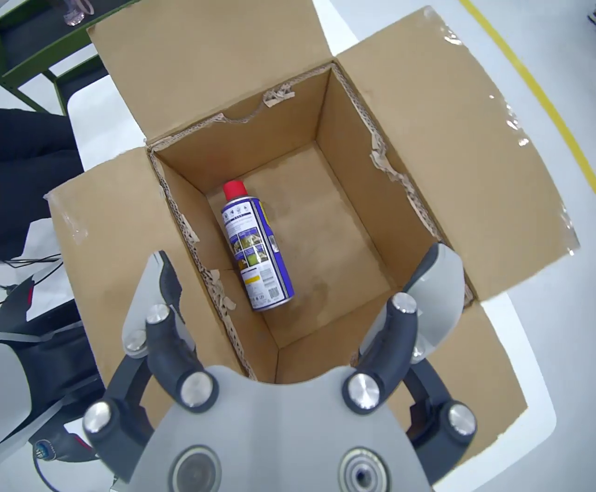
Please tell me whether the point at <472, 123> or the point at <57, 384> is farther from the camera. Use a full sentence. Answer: Depth comparison of the point at <472, 123> and the point at <57, 384>: the farther is the point at <57, 384>.
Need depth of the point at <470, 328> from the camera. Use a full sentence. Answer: From the lens, the point at <470, 328> is about 7.9 in away.
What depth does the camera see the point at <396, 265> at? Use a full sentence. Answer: In camera coordinates, the point at <396, 265> has a depth of 13.0 in.
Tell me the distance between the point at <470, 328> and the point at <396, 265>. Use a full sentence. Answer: The segment joining the point at <470, 328> and the point at <396, 265> has a length of 5.4 in.
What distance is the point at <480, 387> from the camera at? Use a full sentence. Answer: The picture puts the point at <480, 387> at a depth of 7.5 in.
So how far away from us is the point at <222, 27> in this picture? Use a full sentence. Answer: The distance from the camera to the point at <222, 27> is 8.4 in.
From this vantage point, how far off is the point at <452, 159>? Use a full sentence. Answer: The estimated depth of the point at <452, 159> from the camera is 8.4 in.
